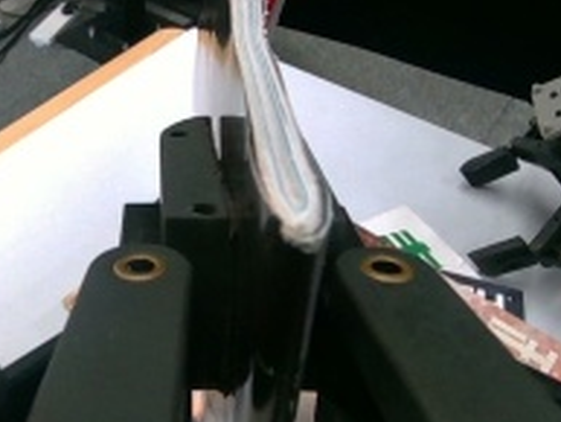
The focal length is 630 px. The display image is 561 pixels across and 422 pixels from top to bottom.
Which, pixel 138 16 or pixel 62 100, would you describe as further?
pixel 138 16

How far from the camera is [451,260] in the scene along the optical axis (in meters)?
0.47

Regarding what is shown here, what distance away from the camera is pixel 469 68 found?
1.42 metres

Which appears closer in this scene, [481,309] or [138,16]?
[481,309]

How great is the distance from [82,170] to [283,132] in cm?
47.3

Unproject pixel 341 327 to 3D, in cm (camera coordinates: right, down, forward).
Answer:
(0.7, 1.4, 7.7)

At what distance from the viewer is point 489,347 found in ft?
0.22

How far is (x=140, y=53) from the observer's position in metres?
0.67

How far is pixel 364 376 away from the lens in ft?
0.24

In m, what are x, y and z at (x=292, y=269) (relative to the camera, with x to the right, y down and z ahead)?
(0.001, 0.006, 0.067)

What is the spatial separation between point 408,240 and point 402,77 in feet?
4.73

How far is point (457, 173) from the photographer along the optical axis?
0.56 metres

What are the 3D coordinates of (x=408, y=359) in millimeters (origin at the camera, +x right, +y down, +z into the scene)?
(12, 14, 64)

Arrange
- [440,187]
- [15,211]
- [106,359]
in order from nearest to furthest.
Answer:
[106,359]
[15,211]
[440,187]

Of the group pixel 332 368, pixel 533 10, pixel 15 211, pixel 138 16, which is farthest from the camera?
pixel 138 16

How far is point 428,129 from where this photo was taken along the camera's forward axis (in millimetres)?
600

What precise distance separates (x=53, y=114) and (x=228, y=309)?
55.0 cm

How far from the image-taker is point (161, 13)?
1.93 m

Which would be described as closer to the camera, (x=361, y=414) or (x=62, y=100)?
(x=361, y=414)

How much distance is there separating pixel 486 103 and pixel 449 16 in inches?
19.09

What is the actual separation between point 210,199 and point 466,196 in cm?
48.2

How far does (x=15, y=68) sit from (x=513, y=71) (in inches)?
50.16

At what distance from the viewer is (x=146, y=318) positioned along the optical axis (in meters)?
0.07
